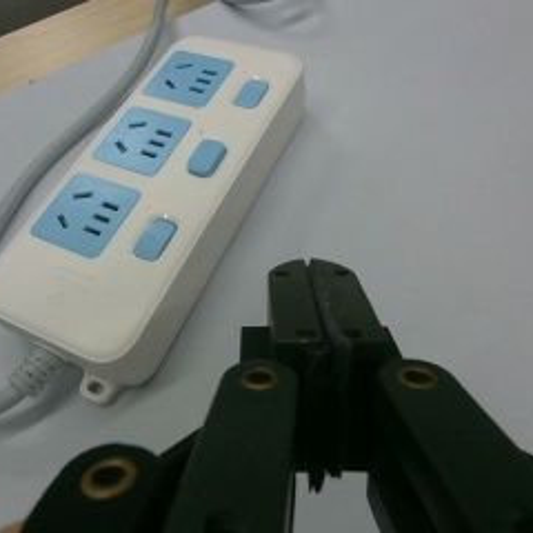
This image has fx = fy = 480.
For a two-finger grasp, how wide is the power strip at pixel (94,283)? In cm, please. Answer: About 7.7 cm.
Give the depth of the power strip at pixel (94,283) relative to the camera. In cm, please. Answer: About 17.5 cm.
